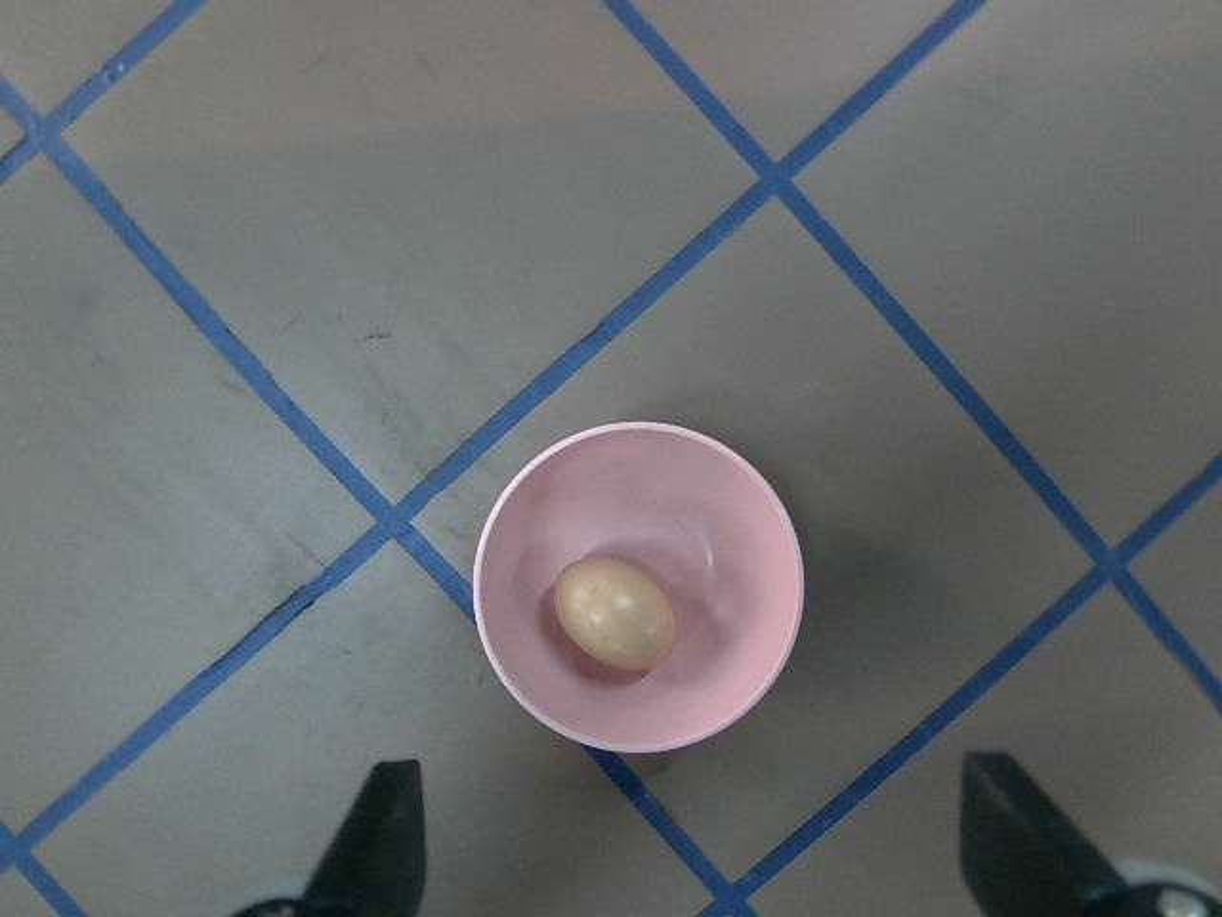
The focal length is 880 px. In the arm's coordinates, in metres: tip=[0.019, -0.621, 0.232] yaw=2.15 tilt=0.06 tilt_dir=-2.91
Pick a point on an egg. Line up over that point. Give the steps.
Egg: at (613, 610)
Spot straight below the gripper: (636, 572)
Offset right in the picture ≈ -0.009 m
Offset up in the picture ≈ -0.014 m
Picture right, in the arm's axes = (cos(yaw), sin(yaw)) = (cos(2.15), sin(2.15)) = (-0.547, 0.837)
Picture up, in the arm's axes = (-sin(yaw), cos(yaw)) = (-0.837, -0.547)
Move = offset right × picture right + offset up × picture up = -0.009 × (-0.547, 0.837) + (-0.014) × (-0.837, -0.547) = (0.017, 0.000) m
New position = tip + move = (0.019, -0.621) + (0.017, 0.000) = (0.036, -0.621) m
Length of the move = √(0.017² + 0.000²) = 0.017 m
Lined up already (within 0.02 m)? 0.017 < 0.02, so yes
